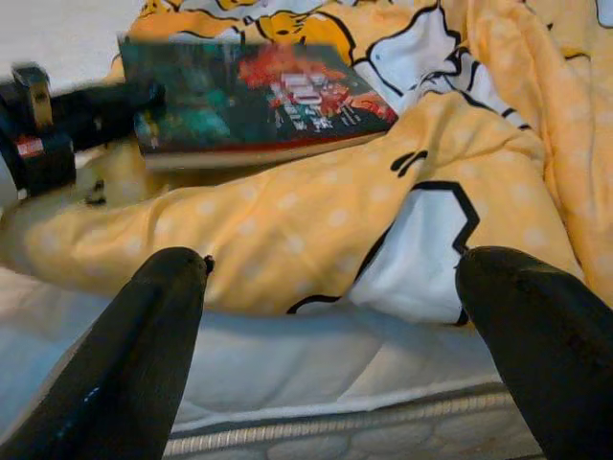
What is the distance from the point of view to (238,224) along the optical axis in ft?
0.688

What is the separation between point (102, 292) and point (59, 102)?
0.118m

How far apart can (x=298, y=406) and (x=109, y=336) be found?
0.706 feet

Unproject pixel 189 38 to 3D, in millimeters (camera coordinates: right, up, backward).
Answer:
(-139, 223, -459)

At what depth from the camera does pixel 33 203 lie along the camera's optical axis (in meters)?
0.240

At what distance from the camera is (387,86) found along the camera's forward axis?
1.091 feet

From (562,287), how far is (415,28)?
1.164 feet

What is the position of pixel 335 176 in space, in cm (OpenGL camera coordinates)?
(1.6, 2.7, -21.4)

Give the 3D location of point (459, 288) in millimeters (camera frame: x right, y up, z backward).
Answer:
(40, -17, -103)

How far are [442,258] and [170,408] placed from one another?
0.527 feet

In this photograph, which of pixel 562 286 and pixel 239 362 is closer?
pixel 562 286

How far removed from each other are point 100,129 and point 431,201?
0.210m

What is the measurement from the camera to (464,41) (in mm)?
326

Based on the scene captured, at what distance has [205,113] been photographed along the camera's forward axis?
27.0 centimetres

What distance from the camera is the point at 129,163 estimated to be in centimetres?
25.8

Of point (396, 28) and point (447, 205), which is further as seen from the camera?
point (396, 28)

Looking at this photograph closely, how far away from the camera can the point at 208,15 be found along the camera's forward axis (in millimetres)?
505

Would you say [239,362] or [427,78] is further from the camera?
[427,78]

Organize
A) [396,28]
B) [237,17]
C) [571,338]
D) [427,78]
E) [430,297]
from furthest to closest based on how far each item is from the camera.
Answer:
[237,17], [396,28], [427,78], [430,297], [571,338]

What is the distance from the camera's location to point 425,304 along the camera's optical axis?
0.656 ft

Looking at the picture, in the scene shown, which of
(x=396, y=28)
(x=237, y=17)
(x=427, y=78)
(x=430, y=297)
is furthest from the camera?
(x=237, y=17)

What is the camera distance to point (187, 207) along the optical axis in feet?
0.731

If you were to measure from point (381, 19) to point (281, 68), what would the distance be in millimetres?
136
